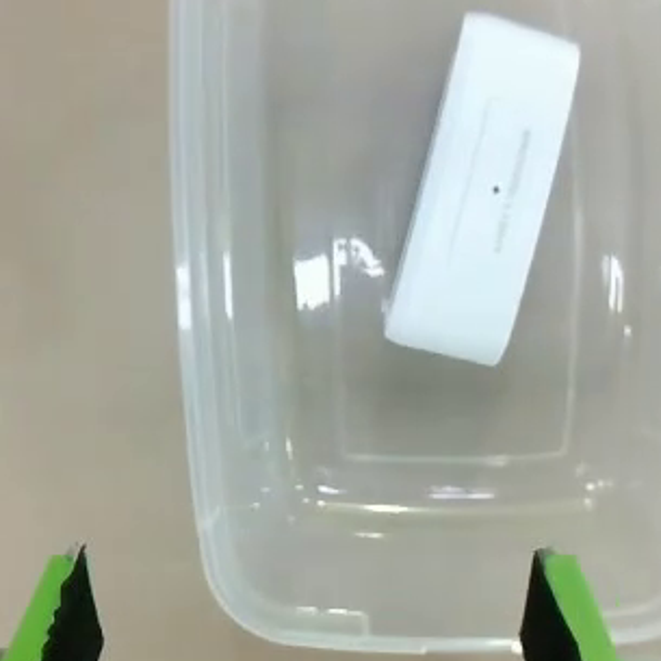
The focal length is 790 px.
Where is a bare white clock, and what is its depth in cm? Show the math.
Location: (486, 189)
Edges: (424, 174), (548, 206)
Size in the image = sqrt((548 - 424)^2 + (206 - 174)^2) = 128 px
Actual size ≈ 4.9 cm
Distance = focal length * actual size / size in the image = 790 * 4.9 / 128 = 30.2 cm
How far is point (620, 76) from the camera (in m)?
0.332
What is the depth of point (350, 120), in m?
0.358
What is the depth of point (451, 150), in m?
0.286
